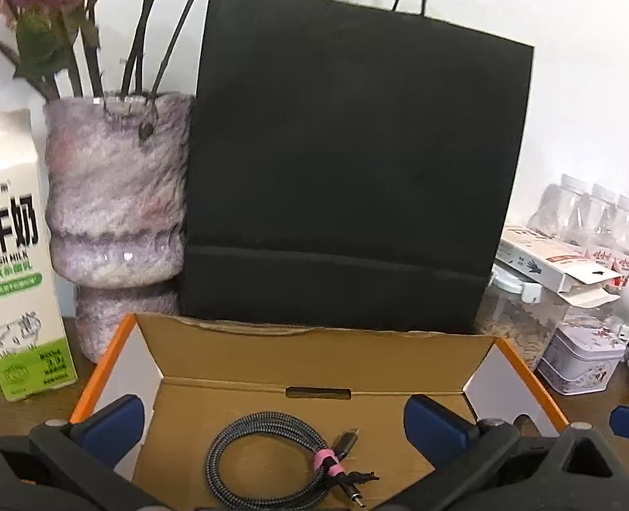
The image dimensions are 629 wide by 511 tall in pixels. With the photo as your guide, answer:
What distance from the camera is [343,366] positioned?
0.332m

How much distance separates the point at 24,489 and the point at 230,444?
240mm

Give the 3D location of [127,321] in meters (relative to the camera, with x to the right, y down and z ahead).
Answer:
(-0.139, 0.048, 0.280)

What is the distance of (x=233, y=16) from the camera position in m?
0.243

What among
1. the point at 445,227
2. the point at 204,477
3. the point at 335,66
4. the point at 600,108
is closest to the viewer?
the point at 204,477

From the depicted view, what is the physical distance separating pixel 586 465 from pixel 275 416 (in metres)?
0.246

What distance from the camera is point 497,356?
33.1cm

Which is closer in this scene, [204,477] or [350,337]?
[204,477]

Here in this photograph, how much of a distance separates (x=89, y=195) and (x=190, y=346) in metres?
0.143

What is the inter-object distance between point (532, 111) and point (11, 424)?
591 mm

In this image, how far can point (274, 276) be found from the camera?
31.0 cm

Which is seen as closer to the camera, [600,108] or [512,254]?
[512,254]

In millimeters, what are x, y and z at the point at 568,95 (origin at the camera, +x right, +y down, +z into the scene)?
(302, -195, 388)

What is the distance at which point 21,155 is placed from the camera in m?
0.222

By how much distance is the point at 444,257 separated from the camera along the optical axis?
0.315 metres

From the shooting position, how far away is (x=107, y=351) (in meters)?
0.244

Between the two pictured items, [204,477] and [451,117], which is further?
[451,117]

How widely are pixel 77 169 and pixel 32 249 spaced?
0.067m

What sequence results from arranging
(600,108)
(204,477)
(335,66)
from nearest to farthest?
(204,477) → (335,66) → (600,108)

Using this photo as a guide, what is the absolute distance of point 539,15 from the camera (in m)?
0.349

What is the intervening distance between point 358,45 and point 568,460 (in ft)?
0.884

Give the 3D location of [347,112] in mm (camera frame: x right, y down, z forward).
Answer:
(24, -100, 275)

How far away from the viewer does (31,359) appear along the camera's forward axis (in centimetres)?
26.2
